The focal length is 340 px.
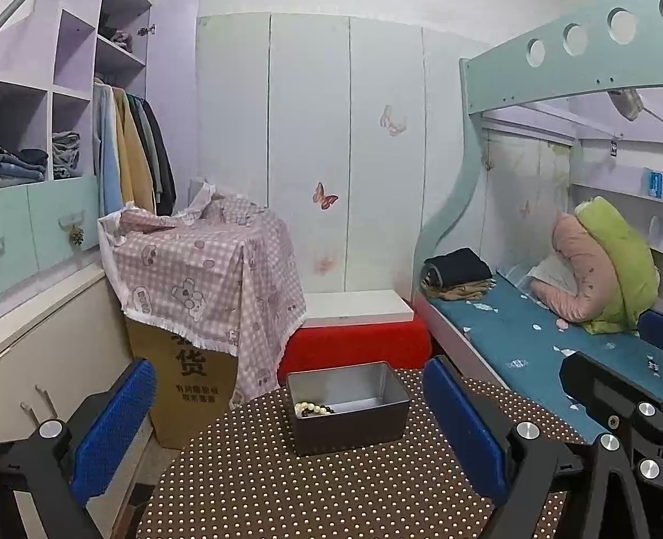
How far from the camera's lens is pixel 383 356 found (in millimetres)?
1533

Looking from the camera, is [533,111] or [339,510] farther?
[533,111]

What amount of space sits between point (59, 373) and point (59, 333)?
99 millimetres

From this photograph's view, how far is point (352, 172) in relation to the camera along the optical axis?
1636 mm

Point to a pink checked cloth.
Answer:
(203,277)

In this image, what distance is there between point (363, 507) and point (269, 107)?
5.294 feet

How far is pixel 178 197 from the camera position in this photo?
1461 millimetres

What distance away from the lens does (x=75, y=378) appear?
0.652 m

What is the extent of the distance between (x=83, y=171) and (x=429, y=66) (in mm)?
1698

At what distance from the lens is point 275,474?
1.117ft

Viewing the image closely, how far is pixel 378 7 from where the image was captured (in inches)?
54.60

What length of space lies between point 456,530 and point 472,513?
0.100 feet

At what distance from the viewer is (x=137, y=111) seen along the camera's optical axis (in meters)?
1.111

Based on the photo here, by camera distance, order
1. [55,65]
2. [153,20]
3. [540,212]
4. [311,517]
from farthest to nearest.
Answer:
[540,212] → [153,20] → [55,65] → [311,517]

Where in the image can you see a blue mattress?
(561, 343)

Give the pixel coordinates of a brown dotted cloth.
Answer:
[318,522]

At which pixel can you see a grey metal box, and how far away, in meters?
(349, 416), 0.364 meters

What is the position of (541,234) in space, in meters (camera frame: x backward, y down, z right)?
(-1.865, -0.217, 1.370)

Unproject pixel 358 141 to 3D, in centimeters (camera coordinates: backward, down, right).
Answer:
(-159.6, -63.4, 14.6)

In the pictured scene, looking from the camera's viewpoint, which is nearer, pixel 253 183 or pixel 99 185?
pixel 99 185

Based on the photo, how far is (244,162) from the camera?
5.066 feet
